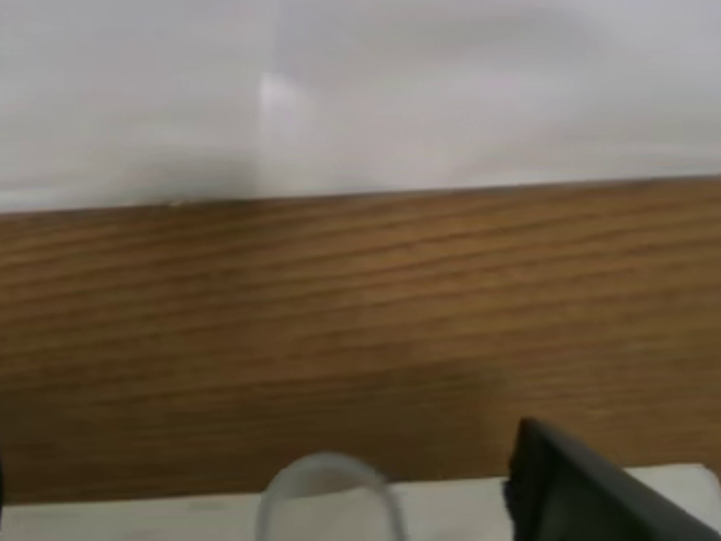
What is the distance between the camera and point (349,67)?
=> 23.0 cm
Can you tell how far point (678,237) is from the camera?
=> 28.9 cm
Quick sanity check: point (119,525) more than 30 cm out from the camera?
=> No
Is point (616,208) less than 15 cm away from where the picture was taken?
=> No
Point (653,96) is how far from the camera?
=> 26.8 cm
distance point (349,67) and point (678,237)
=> 15.2 cm
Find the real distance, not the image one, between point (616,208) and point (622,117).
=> 3.9 cm
